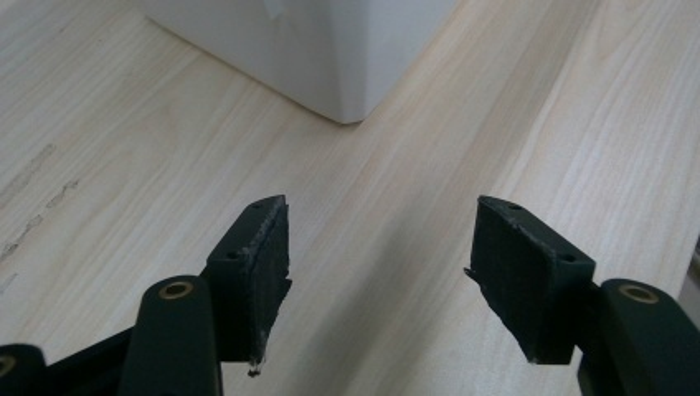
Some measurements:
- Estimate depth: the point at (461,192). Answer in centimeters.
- 16.9 centimeters
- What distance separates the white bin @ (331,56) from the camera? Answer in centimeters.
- 13.1 centimeters
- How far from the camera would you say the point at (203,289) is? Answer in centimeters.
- 6.7 centimeters
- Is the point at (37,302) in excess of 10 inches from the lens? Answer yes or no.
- no
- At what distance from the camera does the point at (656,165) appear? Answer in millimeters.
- 170 millimeters
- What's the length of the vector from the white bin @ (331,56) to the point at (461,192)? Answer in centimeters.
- 8.6 centimeters
